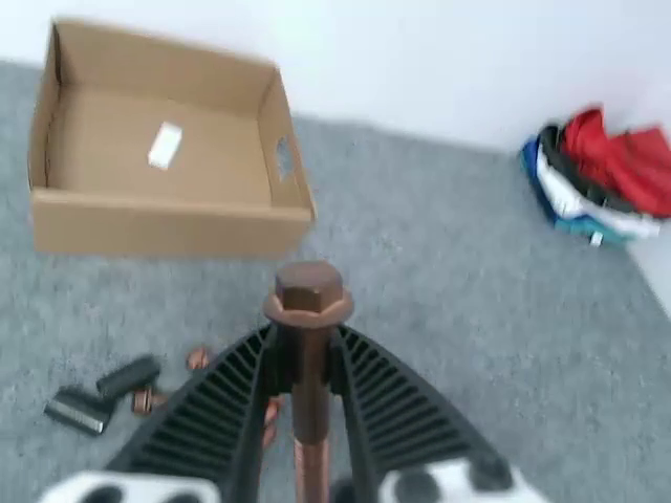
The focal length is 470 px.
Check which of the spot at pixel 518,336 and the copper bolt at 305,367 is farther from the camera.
the spot at pixel 518,336
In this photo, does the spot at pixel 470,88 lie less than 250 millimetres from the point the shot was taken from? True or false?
false
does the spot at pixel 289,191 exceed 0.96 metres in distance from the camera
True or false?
false
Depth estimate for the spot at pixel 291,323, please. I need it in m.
0.114 metres
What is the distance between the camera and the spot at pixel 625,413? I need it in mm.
493 millimetres
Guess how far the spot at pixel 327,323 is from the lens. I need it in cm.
11.3 centimetres
